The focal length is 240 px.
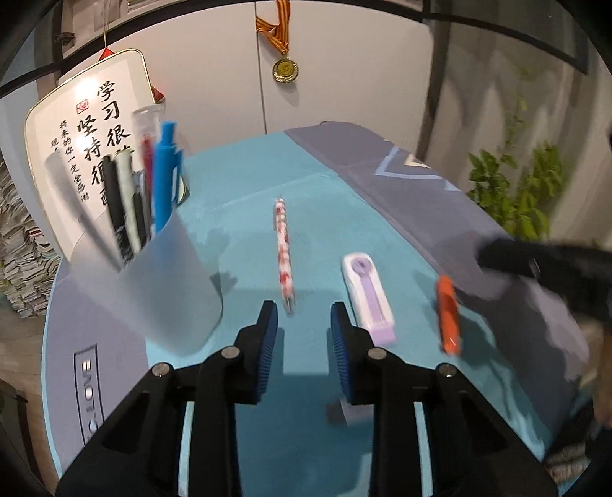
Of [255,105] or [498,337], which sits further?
[255,105]

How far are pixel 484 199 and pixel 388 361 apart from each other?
46.9cm

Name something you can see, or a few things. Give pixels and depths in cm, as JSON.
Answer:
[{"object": "orange pen", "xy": [448, 315], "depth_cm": 14.8}, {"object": "frosted cup", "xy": [161, 291], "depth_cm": 10.1}, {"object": "red-and-white pen", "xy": [284, 252], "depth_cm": 19.5}]

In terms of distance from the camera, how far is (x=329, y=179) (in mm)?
284

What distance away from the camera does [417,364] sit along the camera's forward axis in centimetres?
13.5

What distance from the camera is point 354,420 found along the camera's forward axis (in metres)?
0.108

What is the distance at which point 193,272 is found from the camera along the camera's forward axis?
0.412 feet

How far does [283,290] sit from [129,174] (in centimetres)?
13.5

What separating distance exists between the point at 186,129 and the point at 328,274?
0.513 m

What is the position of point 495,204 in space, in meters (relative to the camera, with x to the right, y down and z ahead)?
(0.418, -0.099, 0.388)

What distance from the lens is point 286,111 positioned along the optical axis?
1.711 ft

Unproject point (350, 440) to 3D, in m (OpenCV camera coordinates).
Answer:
(0.026, 0.115, 0.104)

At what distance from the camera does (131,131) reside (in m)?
0.193

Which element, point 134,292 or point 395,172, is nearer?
point 134,292

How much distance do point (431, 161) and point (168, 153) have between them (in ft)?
3.090

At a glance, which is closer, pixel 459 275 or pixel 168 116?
pixel 459 275

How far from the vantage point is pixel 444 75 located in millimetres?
526

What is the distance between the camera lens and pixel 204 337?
0.148 metres
